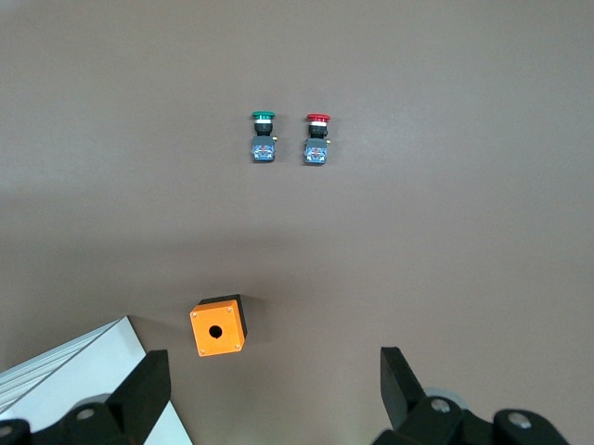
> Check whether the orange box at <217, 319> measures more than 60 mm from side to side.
Yes
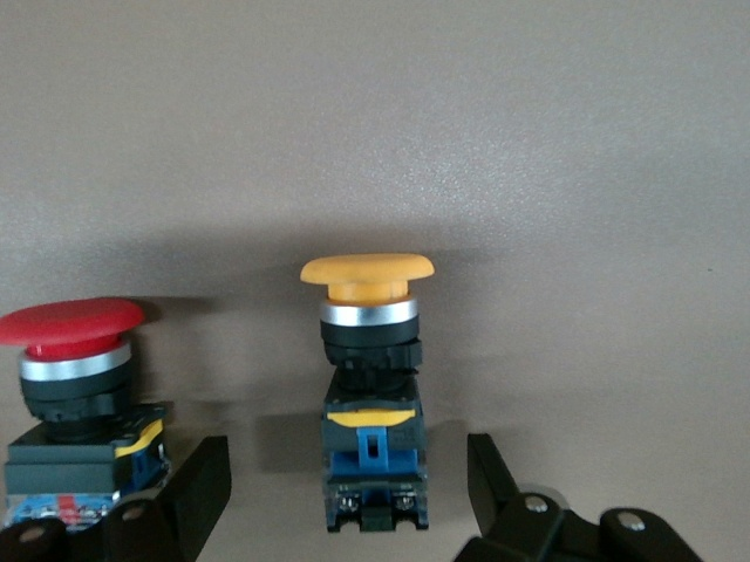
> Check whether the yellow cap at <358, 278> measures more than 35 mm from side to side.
No
